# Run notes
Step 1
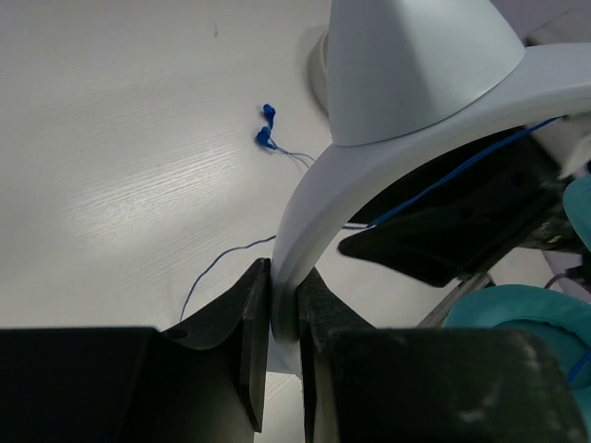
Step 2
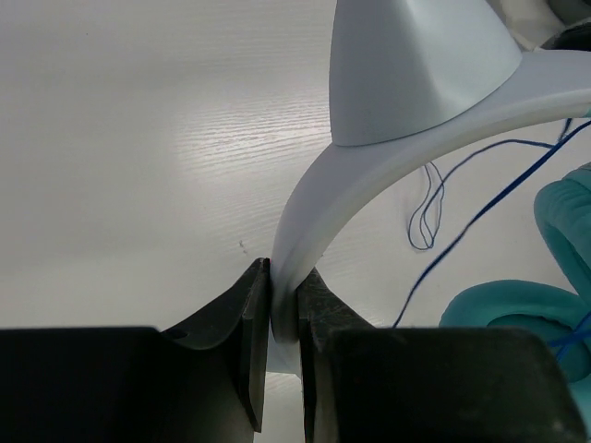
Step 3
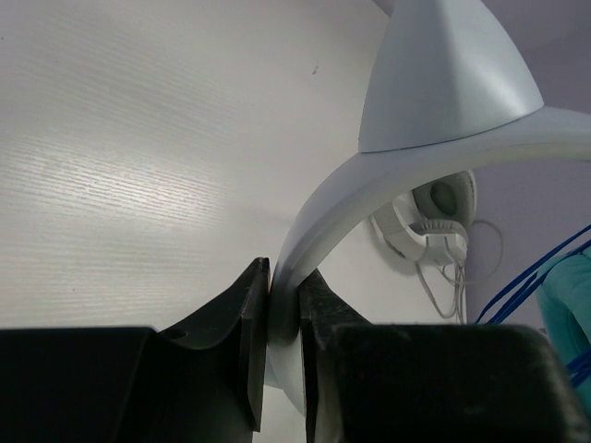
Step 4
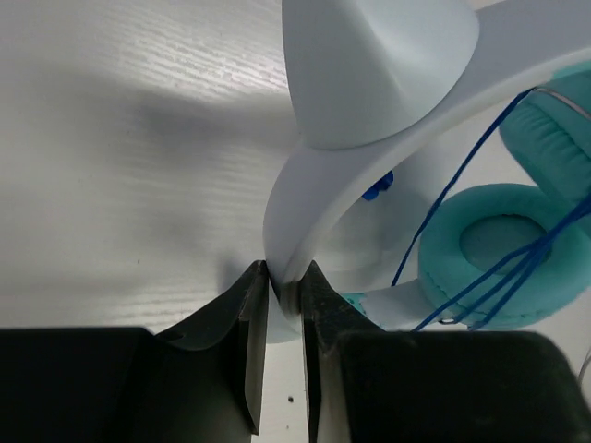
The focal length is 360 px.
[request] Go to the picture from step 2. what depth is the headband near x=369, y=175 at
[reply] 89 millimeters
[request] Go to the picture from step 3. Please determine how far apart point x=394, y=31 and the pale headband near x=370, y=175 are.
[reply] 34 millimeters
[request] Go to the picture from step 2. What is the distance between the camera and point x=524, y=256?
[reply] 425 millimeters
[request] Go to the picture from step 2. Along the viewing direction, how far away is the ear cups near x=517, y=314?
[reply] 181 millimeters
